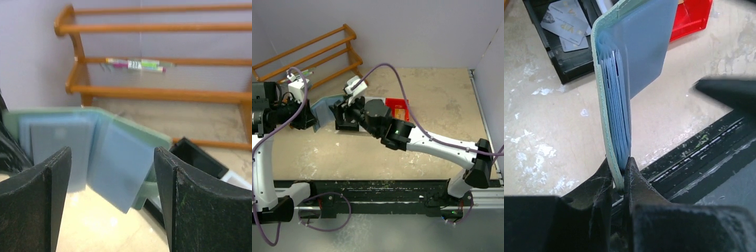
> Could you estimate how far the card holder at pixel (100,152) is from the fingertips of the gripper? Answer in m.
approx. 0.063 meters
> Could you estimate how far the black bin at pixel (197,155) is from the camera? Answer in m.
approx. 0.479 meters
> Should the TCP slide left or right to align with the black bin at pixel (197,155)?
right
